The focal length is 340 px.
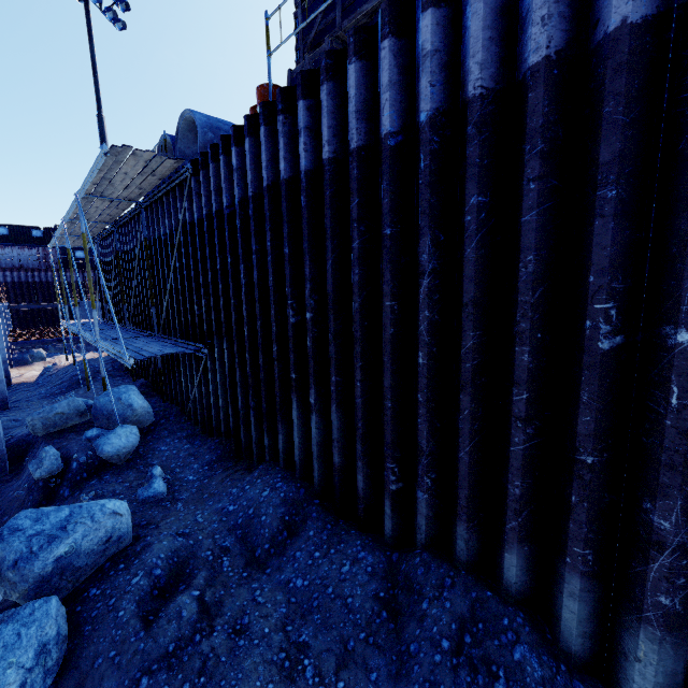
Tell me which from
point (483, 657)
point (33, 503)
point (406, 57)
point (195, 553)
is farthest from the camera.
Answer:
point (33, 503)

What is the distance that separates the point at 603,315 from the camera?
251cm

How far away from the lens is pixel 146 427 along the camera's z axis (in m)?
9.77

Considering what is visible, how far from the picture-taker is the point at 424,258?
355cm

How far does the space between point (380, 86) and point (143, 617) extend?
6.65 m

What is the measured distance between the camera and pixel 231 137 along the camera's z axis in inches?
240

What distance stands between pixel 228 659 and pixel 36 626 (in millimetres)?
2192

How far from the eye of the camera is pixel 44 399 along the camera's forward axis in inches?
538

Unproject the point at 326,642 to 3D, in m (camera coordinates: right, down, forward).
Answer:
(-0.19, 3.16, 3.64)

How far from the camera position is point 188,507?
19.9 feet

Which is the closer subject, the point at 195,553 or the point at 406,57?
the point at 406,57

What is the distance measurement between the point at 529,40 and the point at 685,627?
178 inches

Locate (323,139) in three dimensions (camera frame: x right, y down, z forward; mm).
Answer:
(-269, -2628, 4414)

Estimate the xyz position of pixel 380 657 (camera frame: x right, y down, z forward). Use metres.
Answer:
(0.36, 3.09, 3.40)

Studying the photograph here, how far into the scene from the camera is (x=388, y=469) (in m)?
4.29

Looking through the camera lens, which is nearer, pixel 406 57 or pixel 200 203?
pixel 406 57

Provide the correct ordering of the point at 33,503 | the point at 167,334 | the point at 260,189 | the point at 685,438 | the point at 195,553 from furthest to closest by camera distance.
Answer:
the point at 167,334
the point at 33,503
the point at 260,189
the point at 195,553
the point at 685,438

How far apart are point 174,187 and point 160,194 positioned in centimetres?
53

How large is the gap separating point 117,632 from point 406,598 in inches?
130

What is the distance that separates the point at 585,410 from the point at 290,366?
4.03 meters

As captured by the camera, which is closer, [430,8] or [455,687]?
[455,687]

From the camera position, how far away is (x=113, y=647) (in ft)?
12.5

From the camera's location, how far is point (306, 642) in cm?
370
